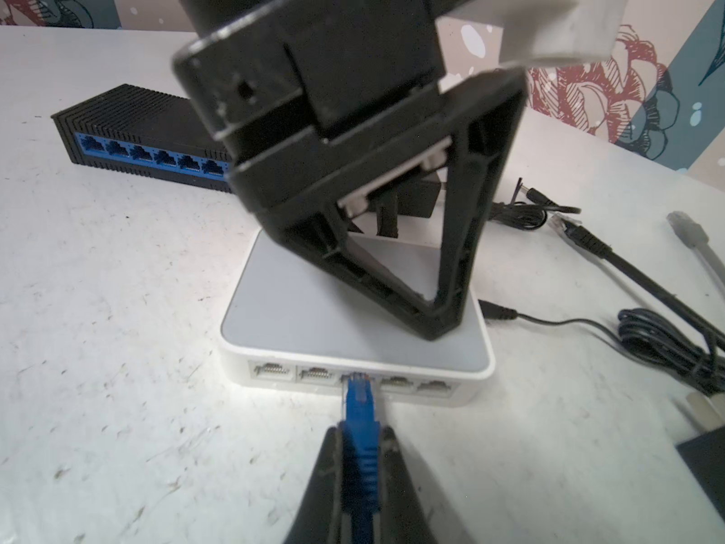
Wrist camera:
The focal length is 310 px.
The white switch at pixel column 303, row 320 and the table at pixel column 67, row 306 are 4.0in apart.
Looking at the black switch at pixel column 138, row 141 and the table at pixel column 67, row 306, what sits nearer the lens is the table.
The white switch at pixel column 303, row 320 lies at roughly 4.4in from the camera.
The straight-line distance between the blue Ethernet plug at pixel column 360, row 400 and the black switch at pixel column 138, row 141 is 7.4in.
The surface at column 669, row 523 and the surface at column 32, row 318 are 9.7in apart.
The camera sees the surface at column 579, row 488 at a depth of 4.4in.
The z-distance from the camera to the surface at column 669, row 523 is 4.3in.
